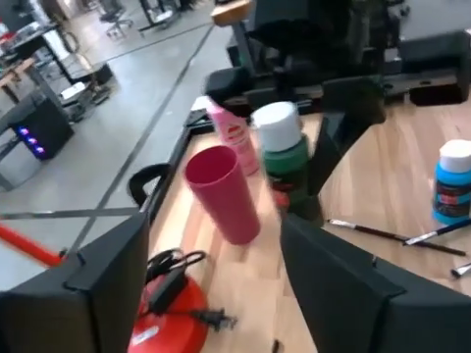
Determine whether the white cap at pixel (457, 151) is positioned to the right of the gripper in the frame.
yes

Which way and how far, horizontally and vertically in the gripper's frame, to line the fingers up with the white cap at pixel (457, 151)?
right by 25.0 centimeters / down by 2.3 centimeters

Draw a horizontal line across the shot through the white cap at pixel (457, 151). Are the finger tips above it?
no

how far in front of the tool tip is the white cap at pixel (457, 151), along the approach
20.0 centimeters

